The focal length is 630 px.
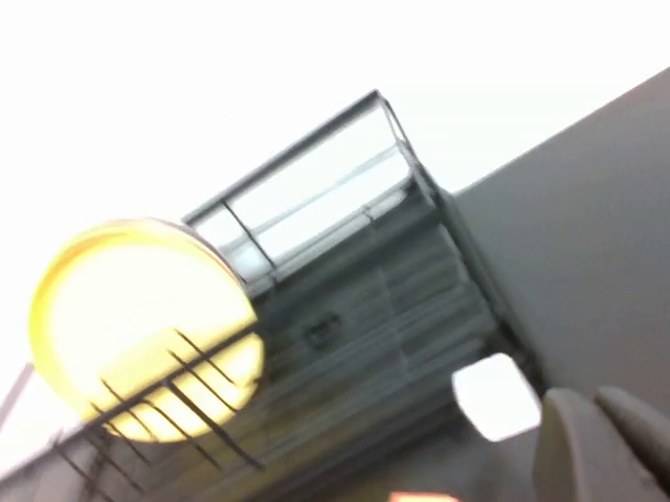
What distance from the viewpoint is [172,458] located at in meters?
0.534

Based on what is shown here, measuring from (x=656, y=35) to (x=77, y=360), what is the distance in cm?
63.5

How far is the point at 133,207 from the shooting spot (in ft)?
2.184

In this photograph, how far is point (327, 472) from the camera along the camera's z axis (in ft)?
1.457

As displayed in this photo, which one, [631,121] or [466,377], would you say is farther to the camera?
[631,121]

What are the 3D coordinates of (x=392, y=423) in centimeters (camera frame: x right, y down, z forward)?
(4.1, 11.0, 44.1)

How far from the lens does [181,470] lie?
20.27 inches

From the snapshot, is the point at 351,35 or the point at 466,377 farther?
the point at 351,35

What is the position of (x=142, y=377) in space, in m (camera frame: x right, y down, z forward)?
(-0.167, 0.099, 0.560)

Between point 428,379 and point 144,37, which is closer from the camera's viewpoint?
point 428,379

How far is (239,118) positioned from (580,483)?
1.922 feet

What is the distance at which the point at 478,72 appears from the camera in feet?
2.095

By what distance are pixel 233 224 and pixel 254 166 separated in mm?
73

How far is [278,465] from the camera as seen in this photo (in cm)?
46.0

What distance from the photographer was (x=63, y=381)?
0.552 m

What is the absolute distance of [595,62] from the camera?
0.646 meters

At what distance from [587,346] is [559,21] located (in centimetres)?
36.7

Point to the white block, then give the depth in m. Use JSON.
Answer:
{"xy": [497, 395], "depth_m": 0.393}
